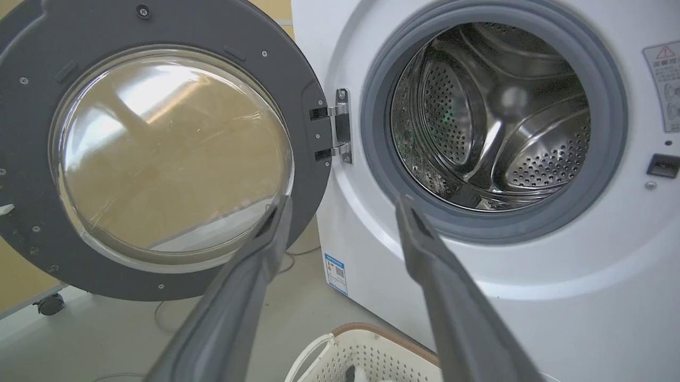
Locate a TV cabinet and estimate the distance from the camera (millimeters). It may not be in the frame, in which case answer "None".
None

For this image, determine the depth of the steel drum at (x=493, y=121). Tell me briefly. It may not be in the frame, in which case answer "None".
The z-distance from the camera to the steel drum at (x=493, y=121) is 647 millimetres.

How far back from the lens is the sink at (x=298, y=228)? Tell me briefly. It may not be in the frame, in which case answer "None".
None

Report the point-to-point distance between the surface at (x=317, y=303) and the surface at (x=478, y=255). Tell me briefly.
The distance of the surface at (x=317, y=303) from the surface at (x=478, y=255) is about 471 millimetres.

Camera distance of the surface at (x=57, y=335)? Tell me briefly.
Measured from the camera, the surface at (x=57, y=335) is 658 millimetres away.

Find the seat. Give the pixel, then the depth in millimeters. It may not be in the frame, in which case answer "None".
None

